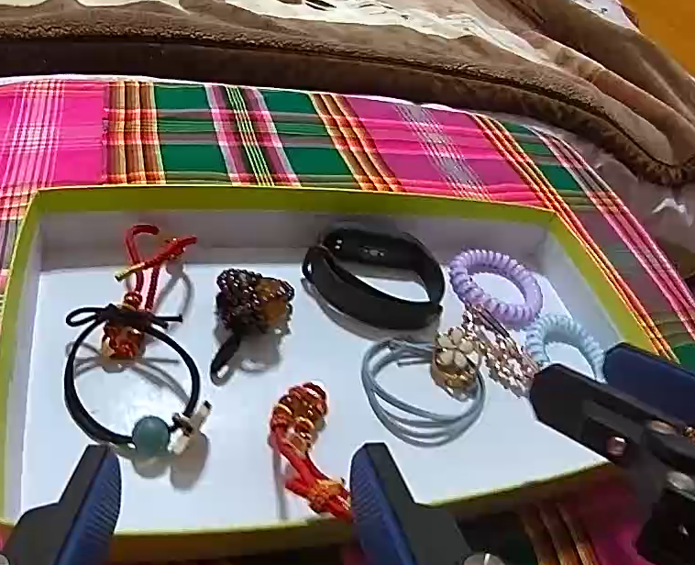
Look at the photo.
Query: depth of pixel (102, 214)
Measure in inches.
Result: 8.8
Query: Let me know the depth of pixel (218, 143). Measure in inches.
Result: 12.9
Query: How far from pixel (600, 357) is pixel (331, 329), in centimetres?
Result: 14.6
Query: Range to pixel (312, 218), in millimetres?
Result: 263
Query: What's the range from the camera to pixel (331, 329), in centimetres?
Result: 23.8
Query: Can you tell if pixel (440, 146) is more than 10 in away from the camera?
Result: Yes.
